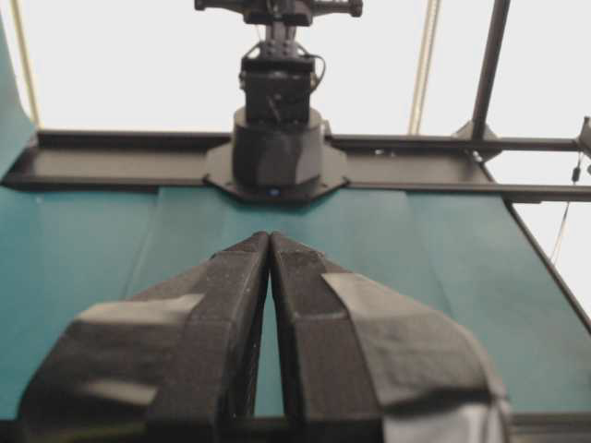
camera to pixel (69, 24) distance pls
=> Approx. 121.9 cm
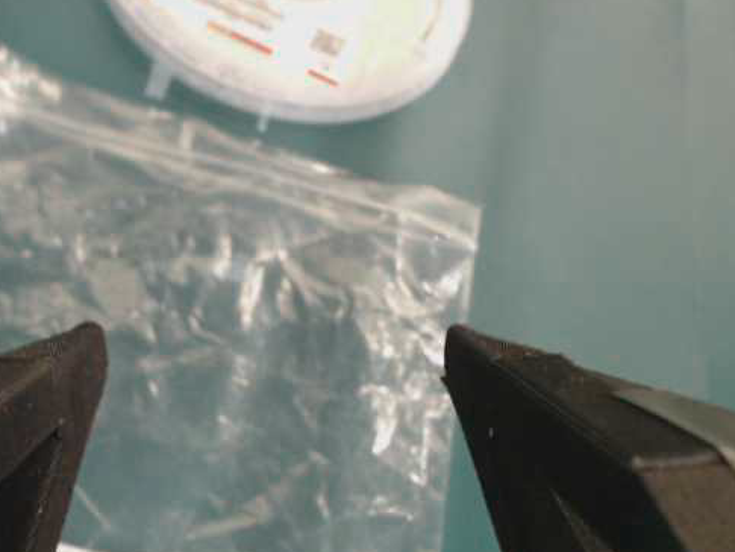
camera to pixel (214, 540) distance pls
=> Approx. 31.5 cm
